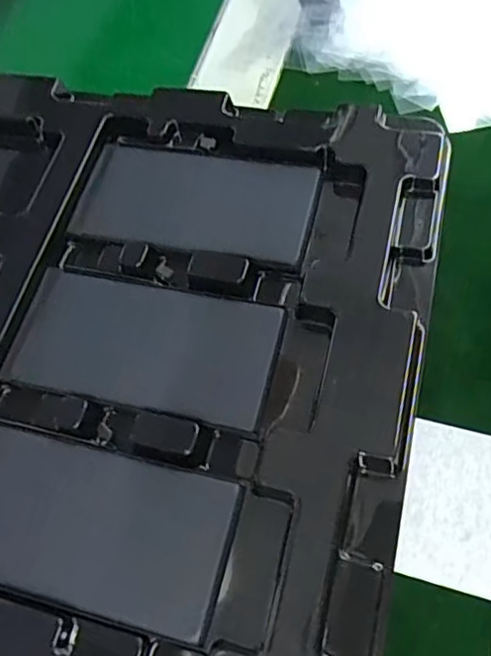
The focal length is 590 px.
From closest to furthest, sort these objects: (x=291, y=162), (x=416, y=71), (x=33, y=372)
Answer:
(x=33, y=372) → (x=291, y=162) → (x=416, y=71)

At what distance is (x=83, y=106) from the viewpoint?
0.245 m

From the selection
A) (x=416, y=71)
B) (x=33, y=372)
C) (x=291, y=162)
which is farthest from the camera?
(x=416, y=71)

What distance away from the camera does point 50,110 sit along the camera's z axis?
9.69 inches

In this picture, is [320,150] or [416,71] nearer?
[320,150]

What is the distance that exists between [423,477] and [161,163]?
15.0 cm

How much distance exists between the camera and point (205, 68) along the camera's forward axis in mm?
293

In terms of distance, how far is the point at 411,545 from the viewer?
18.5 cm

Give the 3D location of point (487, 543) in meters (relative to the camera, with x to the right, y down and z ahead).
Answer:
(0.075, 0.067, 0.183)

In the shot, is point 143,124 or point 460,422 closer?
point 460,422

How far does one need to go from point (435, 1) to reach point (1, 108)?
211mm

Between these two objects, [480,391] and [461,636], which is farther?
[480,391]

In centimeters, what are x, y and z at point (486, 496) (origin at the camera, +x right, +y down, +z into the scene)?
(7.8, 5.4, 18.9)

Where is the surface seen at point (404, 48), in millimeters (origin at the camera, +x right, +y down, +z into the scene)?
(75, -132, 283)

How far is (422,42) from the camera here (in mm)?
282

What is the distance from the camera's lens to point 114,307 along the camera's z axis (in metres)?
0.205

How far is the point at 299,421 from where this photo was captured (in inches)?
7.16

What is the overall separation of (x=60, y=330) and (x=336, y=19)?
208mm

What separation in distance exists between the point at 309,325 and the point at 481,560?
0.296ft

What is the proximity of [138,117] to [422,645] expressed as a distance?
8.33 inches

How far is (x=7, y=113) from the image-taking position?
24.5 centimetres

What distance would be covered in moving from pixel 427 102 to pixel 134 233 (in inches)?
5.85

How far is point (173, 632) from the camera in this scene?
155 mm
